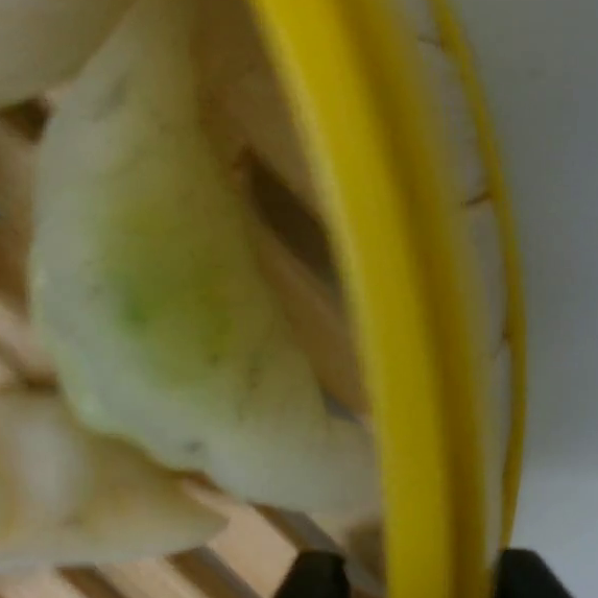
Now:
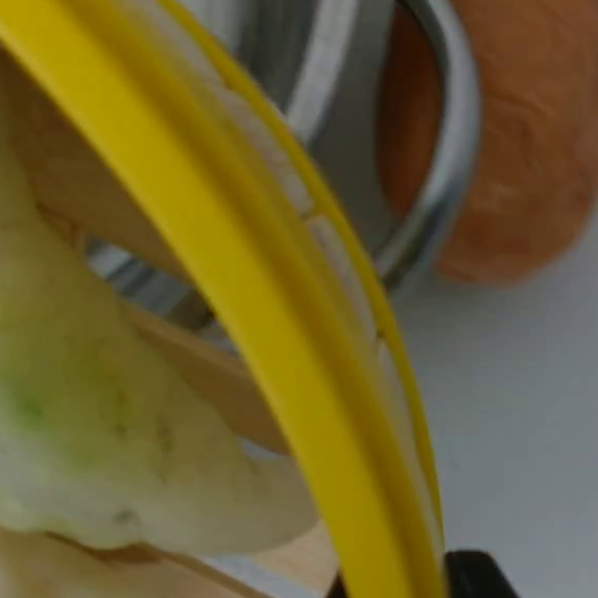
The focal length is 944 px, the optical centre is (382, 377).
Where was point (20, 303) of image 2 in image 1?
moved
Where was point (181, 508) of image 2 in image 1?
moved
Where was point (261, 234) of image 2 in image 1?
moved
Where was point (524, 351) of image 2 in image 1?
out of view
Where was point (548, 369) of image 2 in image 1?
out of view
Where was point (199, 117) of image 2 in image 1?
moved
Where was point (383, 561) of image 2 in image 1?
moved
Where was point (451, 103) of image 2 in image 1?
out of view
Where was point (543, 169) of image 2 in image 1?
out of view
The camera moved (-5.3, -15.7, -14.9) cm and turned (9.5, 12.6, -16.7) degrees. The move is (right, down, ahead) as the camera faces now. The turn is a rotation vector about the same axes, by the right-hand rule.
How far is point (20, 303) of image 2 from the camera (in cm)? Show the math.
Match in image 1: it moved, so can't triangulate
Depth ≈ 11.5 cm
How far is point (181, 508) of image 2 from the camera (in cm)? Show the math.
Match in image 1: it moved, so can't triangulate
Depth ≈ 12.3 cm
